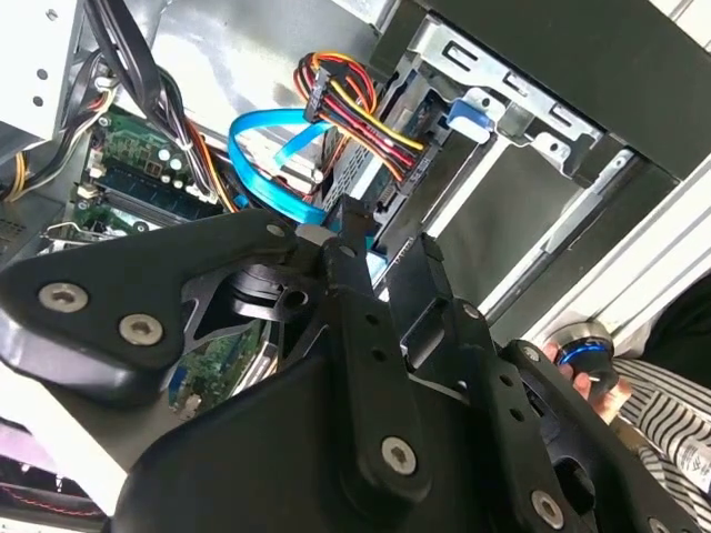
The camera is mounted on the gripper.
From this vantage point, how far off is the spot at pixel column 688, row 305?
about 726 millimeters

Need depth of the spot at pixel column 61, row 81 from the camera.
about 149 millimeters

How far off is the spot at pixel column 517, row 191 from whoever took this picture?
about 251 millimeters

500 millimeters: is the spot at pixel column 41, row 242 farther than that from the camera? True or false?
false

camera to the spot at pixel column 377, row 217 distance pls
about 197 millimeters

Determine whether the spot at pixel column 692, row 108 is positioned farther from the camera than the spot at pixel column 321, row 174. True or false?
false

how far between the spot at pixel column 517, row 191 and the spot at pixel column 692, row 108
about 101 millimeters

